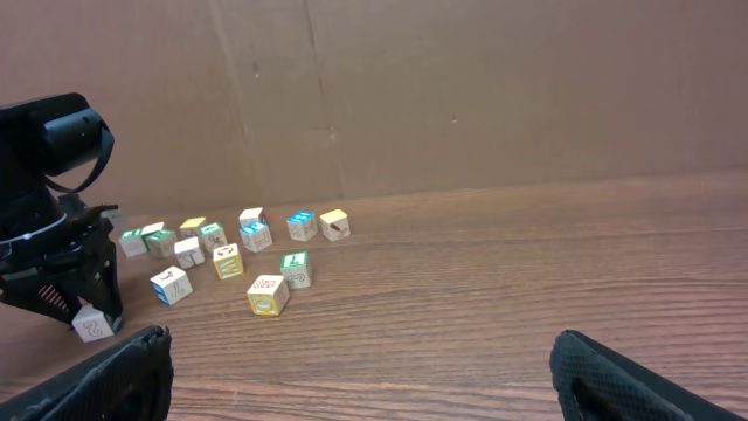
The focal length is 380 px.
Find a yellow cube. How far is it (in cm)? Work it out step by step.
Location: (227, 257)
Edges: (223, 246), (232, 276)
Apparent span = √((232 - 223)² + (276 - 246)²) = 31 px
Real span ≈ 4.1 cm
Depth = focal length × real span / apparent span = 380 × 4.1 / 31 = 50.3 cm
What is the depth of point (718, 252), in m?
0.387
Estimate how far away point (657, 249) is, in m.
0.405
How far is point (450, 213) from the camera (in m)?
0.550
